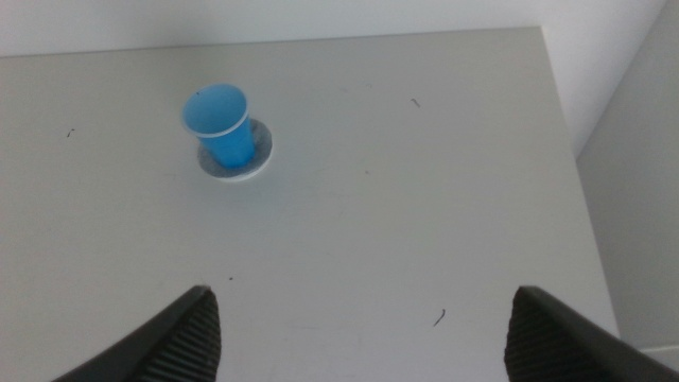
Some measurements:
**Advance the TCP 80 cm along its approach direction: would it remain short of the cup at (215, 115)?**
No

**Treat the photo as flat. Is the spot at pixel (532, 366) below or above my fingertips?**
Below

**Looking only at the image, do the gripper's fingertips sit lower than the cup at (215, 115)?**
Yes

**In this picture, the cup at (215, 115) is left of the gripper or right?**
Left

